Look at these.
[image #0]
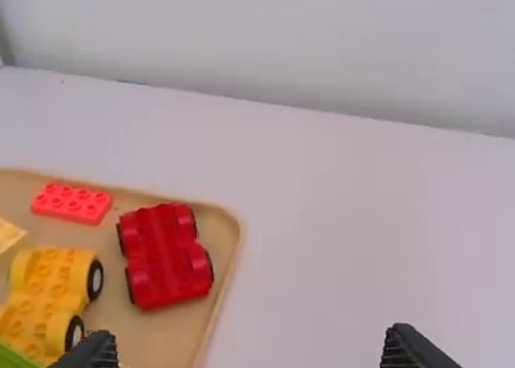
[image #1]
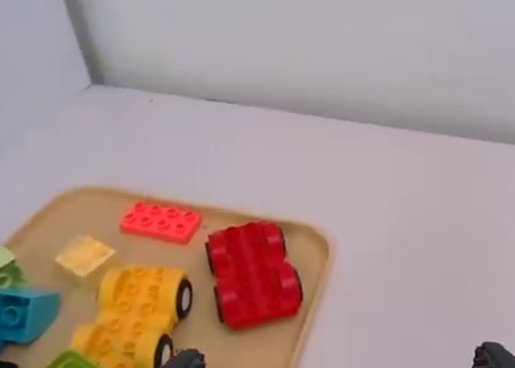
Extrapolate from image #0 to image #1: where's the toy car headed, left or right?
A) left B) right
B

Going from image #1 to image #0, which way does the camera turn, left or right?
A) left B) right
B

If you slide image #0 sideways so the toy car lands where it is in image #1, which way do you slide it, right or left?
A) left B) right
B

